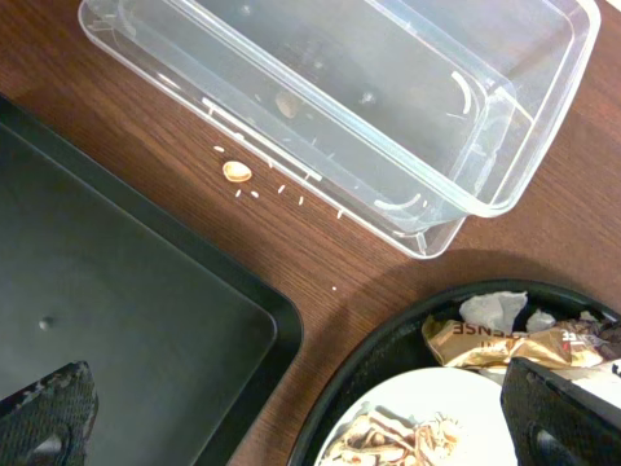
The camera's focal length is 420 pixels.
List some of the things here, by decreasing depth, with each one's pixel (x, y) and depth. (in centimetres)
1. clear plastic container: [414, 119]; 35.0 cm
2. crumpled white tissue: [540, 320]; 31.4 cm
3. crumpled white tissue: [494, 311]; 31.0 cm
4. beige food scrap: [234, 171]; 30.7 cm
5. white bowl: [470, 399]; 28.6 cm

